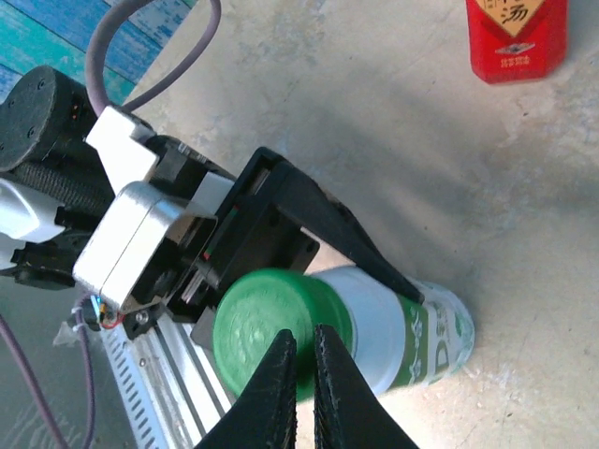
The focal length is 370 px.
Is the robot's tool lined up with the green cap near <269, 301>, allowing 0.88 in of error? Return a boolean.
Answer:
True
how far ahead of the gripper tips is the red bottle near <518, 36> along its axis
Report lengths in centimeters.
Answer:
19.9 cm
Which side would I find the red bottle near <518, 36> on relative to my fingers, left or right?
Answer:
Right
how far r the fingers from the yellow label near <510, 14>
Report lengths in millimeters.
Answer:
241 mm
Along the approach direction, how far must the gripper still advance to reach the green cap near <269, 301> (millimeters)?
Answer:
13 mm
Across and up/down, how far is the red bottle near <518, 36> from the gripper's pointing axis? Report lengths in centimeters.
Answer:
13.9 cm right; 7.1 cm up
